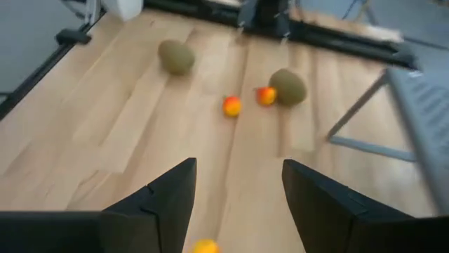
<question>To get the dark round fruit at (x=177, y=56) farther from the gripper, should someone slide it left or right in the camera image?</question>
<answer>left</answer>
<question>Cropping in from just one edge, from which edge, top or bottom, would the small yellow-orange round fruit at (x=231, y=102) survive longer than the dark round fruit at (x=177, y=56)?</question>
<answer>top</answer>
<question>If the robot collected items in top-down order as shown in the photo, which of the dark round fruit at (x=177, y=56) or the small yellow-orange round fruit at (x=231, y=102) would be collected earlier?</question>
<answer>the dark round fruit</answer>
